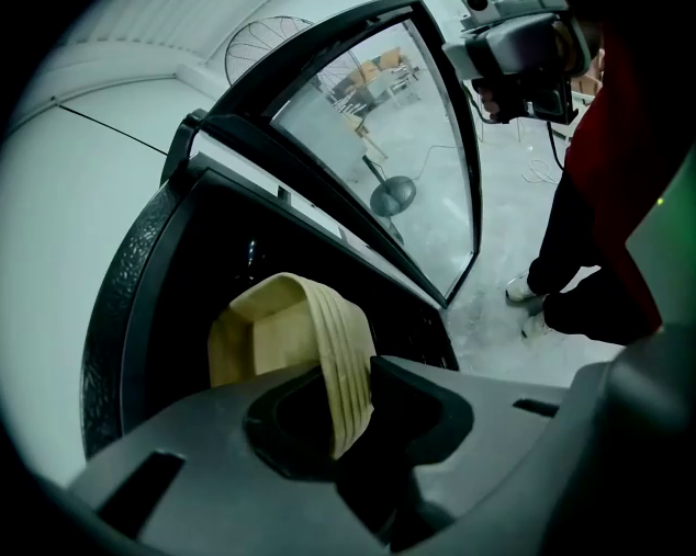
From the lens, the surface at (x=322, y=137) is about 14.4 cm away.
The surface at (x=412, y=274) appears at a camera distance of 39.4 cm.
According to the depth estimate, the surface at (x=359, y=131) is 16.6 cm from the camera.
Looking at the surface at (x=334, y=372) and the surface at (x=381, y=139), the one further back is the surface at (x=381, y=139).
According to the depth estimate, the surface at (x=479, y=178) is 35.5 cm from the camera.
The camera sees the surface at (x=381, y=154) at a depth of 20.4 cm.
